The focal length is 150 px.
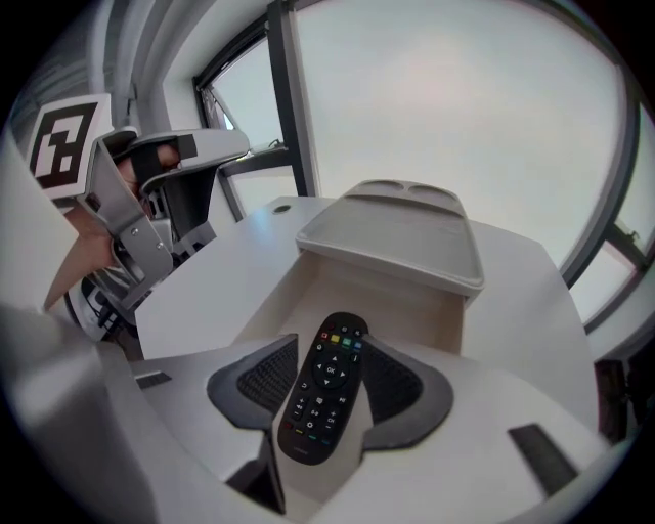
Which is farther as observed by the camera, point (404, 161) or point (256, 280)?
point (404, 161)

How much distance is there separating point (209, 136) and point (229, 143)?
1.9cm

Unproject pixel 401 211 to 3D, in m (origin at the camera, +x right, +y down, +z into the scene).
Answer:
(0.097, -0.067, 0.194)

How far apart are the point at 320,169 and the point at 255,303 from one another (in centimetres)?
79.6

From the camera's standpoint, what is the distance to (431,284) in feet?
0.41

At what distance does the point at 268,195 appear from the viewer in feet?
3.56

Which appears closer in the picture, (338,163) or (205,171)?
(205,171)

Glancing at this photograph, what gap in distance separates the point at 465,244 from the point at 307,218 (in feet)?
1.16

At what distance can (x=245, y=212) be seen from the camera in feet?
4.51

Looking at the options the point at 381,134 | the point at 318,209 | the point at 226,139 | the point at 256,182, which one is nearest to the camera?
the point at 226,139

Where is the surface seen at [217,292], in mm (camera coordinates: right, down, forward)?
(-222, 63, 263)

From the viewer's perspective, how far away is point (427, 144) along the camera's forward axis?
0.48 meters

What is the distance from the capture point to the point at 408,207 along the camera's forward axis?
201 mm

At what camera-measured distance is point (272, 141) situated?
1006 millimetres

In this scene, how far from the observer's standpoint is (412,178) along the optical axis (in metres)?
0.60

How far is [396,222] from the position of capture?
177 mm

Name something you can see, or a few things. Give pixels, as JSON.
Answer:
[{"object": "beige container", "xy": [409, 307]}, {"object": "black remote control", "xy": [325, 393]}]

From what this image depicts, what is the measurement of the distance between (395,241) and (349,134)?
71.9 centimetres
